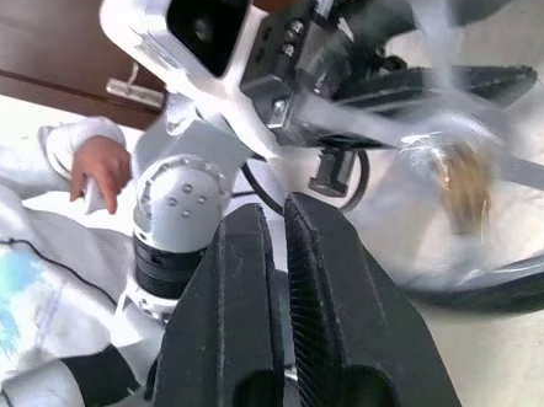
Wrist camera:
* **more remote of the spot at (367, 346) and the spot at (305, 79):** the spot at (305, 79)
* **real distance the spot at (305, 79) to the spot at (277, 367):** 12.9cm
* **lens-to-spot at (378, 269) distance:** 7.4cm
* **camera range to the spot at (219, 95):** 18.5cm
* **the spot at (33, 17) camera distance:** 95.3cm
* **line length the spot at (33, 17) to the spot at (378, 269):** 109.4cm
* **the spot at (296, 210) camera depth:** 8.9cm
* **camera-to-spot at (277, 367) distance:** 6.3cm
